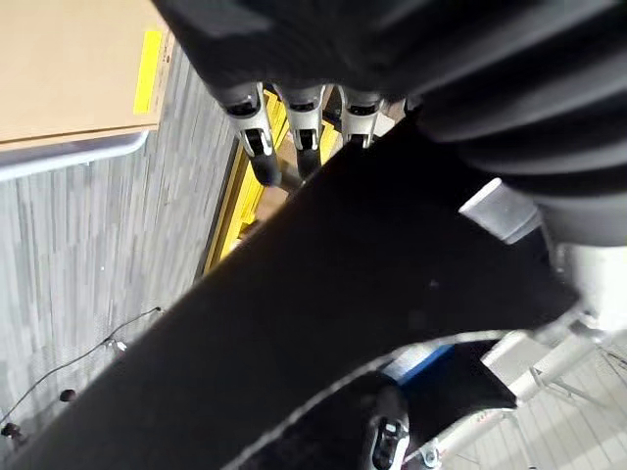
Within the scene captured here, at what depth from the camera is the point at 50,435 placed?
0.296 ft

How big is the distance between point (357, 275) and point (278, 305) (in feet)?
0.083

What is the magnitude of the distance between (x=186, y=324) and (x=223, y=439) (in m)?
0.033

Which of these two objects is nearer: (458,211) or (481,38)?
(481,38)

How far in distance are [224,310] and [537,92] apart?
3.64 inches

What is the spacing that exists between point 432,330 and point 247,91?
0.099 meters

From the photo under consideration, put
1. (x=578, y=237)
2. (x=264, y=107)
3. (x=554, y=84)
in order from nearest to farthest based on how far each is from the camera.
(x=554, y=84) → (x=578, y=237) → (x=264, y=107)

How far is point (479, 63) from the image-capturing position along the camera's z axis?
0.069 m

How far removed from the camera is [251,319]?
0.287ft

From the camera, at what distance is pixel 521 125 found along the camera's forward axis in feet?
0.244

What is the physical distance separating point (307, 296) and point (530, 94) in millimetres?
70

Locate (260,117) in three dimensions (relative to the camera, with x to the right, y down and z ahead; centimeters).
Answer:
(-2.6, -5.9, 13.5)

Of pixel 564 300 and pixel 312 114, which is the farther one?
pixel 312 114

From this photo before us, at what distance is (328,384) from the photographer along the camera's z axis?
79 mm

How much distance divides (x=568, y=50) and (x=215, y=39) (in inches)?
3.08

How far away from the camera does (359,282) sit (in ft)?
0.298

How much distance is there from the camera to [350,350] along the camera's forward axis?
3.15 inches

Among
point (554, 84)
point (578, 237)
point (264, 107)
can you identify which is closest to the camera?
point (554, 84)

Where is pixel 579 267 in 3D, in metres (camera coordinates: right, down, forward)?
(0.070, 0.004, 0.083)

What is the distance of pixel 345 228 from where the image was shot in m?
0.100

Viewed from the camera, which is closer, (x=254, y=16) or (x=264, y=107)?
(x=254, y=16)

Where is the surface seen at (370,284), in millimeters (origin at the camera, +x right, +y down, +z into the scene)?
(15, 9, 89)

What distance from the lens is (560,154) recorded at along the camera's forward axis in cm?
7.1
